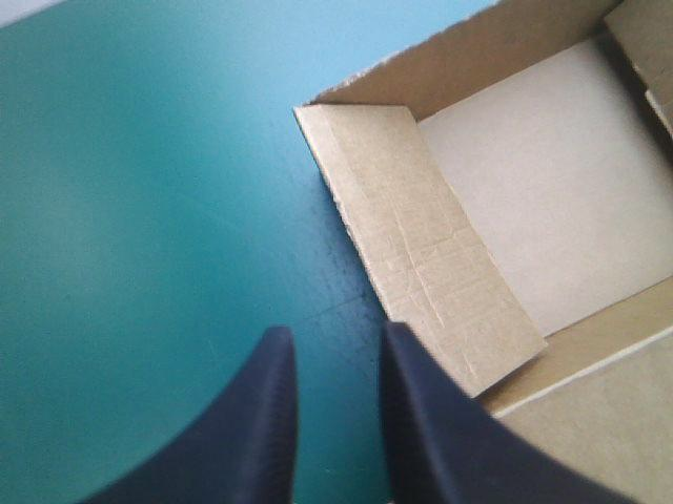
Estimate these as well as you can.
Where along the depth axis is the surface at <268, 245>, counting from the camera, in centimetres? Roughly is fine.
39 centimetres.

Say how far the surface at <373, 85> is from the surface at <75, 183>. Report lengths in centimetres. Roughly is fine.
26 centimetres.

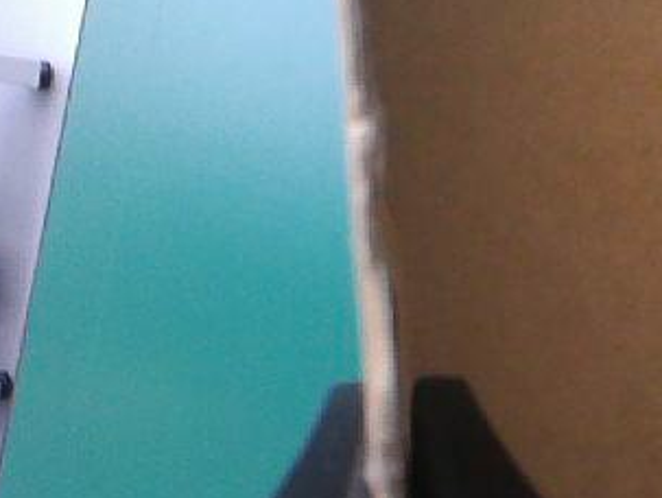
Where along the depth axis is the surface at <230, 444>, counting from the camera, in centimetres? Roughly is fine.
43 centimetres.

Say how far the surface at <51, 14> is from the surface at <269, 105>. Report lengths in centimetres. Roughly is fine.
178 centimetres.

